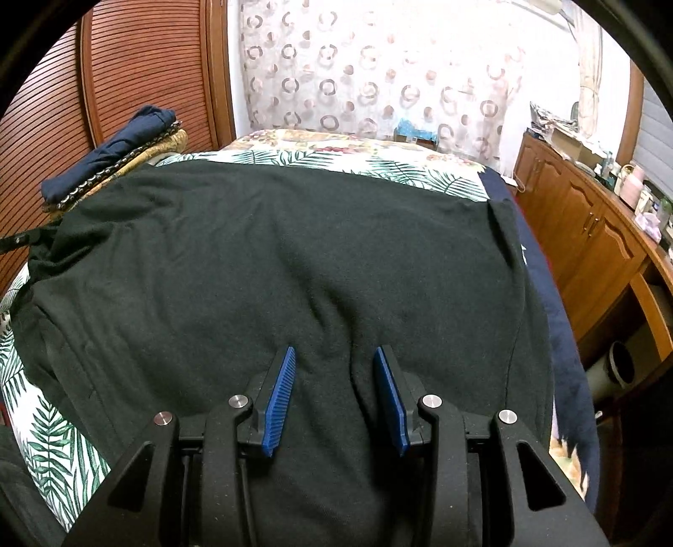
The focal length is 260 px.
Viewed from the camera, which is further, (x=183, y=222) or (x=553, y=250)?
(x=553, y=250)

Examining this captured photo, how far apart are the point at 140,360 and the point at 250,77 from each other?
241.1cm

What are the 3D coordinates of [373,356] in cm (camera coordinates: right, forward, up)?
(1.8, 12.0, -3.1)

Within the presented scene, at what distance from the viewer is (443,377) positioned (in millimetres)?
113

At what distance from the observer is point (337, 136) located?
1.35m

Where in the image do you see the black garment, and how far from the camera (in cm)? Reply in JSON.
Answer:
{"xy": [295, 253], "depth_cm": 16.4}

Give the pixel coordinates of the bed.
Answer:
(425,166)

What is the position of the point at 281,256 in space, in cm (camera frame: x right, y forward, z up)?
(-3.4, 16.5, 2.0)

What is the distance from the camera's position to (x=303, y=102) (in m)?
1.71

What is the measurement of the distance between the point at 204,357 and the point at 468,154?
2.16m

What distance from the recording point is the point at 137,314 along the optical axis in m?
0.13

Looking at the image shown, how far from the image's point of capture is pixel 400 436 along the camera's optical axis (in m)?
0.07

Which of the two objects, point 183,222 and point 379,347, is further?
point 183,222

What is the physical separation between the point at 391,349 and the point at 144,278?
0.17 m

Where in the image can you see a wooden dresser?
[589,236]

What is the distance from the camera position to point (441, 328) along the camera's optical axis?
0.13 meters

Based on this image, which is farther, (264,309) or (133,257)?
(133,257)

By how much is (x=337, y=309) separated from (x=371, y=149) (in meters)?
1.30

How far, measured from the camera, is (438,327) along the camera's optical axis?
13.1cm

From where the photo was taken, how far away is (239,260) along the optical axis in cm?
16.5
